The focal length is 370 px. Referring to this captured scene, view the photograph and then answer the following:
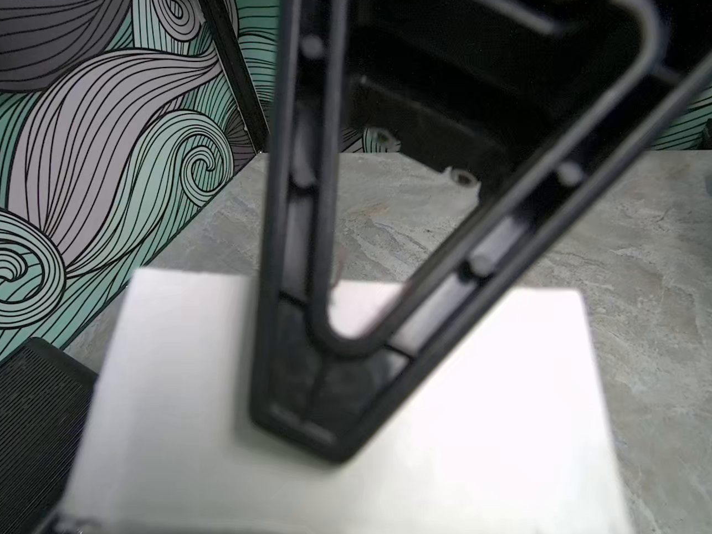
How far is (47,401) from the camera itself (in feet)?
1.048

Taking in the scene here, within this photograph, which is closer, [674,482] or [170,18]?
[674,482]

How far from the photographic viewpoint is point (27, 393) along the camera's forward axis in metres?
0.330

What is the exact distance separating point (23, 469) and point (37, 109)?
38.8cm

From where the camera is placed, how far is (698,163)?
0.452 m

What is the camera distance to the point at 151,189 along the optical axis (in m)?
0.596

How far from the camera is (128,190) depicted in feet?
1.850

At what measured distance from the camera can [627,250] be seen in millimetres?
385

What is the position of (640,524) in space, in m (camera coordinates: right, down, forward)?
(0.178, 0.151, 0.233)

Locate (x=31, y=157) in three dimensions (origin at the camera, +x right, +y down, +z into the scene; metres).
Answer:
(-0.395, -0.125, 0.450)

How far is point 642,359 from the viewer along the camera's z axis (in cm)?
30.5

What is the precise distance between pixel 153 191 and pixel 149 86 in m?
0.150

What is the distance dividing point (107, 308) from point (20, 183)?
0.171 meters

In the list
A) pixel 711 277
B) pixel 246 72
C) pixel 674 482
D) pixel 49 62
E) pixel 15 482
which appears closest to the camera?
pixel 674 482

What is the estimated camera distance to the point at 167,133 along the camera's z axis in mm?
609

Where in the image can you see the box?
(460, 421)

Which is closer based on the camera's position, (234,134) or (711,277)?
(711,277)

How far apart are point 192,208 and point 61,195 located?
20.5 centimetres
